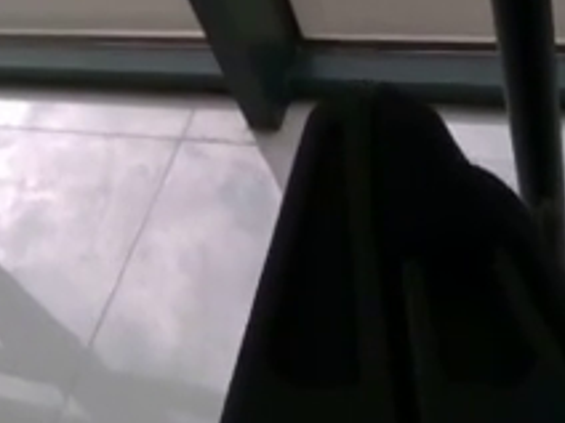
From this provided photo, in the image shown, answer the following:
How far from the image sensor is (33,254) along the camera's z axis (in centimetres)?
145.8

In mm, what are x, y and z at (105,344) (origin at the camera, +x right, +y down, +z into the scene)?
(-270, 197, 1330)

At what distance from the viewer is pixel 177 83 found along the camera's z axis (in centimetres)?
154.3

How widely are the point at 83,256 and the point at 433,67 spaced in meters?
0.64

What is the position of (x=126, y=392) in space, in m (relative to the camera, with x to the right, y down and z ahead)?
(-0.227, 0.258, 1.279)

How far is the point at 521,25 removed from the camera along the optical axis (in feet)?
0.82

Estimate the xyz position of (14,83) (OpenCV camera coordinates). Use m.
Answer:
(-0.528, -0.254, 1.685)

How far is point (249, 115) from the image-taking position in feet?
4.78

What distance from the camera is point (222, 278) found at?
1.34m

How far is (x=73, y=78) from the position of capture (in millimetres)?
1616

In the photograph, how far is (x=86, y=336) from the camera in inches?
53.03

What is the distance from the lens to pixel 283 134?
1445 millimetres

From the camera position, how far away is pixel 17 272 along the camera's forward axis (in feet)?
4.73
